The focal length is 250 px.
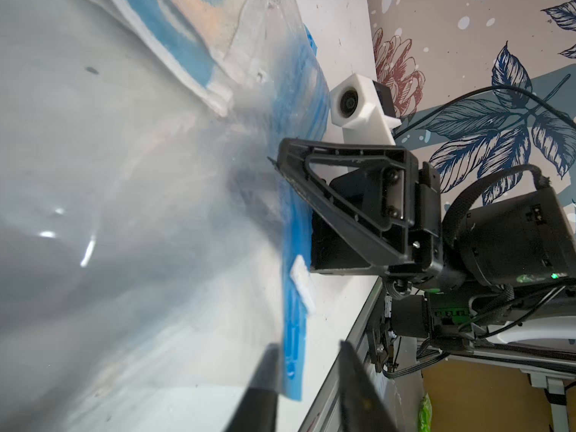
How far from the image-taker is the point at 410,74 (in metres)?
0.61

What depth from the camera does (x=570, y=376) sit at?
53.1 centimetres

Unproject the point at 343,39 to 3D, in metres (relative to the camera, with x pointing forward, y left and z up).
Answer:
(0.395, -0.090, 0.265)

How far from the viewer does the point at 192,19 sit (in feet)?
0.46

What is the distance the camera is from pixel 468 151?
56.7 cm

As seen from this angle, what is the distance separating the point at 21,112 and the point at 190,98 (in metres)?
0.07

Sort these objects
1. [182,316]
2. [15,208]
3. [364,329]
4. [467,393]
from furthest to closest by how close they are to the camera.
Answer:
[467,393], [364,329], [182,316], [15,208]

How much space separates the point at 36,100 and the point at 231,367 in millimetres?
139

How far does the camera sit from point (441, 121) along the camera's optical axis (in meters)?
0.59

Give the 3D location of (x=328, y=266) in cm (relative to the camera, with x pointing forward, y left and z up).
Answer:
(17.6, -2.8, -3.3)

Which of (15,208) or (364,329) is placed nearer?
(15,208)

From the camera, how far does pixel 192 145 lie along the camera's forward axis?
136 mm

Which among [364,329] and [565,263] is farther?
[364,329]

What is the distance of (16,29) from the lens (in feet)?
0.28

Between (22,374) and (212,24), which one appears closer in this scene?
(22,374)

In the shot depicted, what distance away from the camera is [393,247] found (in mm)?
129

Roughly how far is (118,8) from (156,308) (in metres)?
0.12

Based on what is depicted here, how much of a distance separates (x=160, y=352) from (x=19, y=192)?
0.247ft

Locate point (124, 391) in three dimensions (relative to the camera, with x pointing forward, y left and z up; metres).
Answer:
(0.105, 0.062, -0.063)

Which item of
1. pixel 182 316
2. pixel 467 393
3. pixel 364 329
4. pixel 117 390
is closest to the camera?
pixel 117 390

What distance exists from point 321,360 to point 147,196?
206mm

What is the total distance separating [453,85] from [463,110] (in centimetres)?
6.1

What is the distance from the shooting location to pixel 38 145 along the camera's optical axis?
0.09 meters
